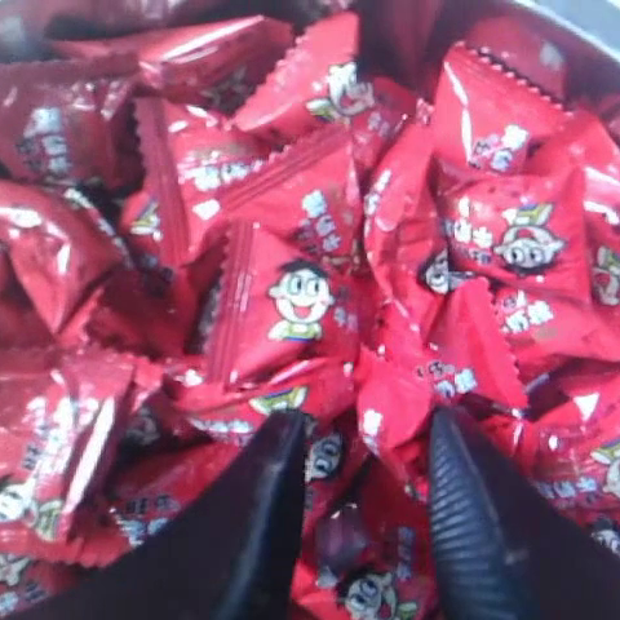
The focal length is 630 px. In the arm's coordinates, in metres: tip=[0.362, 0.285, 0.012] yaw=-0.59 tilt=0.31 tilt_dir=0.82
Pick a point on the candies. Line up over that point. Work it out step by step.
Candies: at (300, 296)
Spot straight below the gripper: (370, 451)
Offset right in the image ≈ -0.013 m
Offset up in the image ≈ 0.029 m
Image right, in the arm's axes = (cos(yaw), sin(yaw)) = (cos(-0.59), sin(-0.59)) = (0.831, -0.556)
Image up, in the arm's axes = (-sin(yaw), cos(yaw)) = (0.556, 0.831)
Move = offset right × image right + offset up × image up = -0.013 × (0.831, -0.556) + 0.029 × (0.556, 0.831) = (0.005, 0.031) m
Goal = tip + move = (0.362, 0.285) + (0.005, 0.031) = (0.367, 0.316) m
Length of the move = √(0.005² + 0.031²) = 0.031 m
Already lined up (within 0.02 m)? 0.031 ≥ 0.02, so no
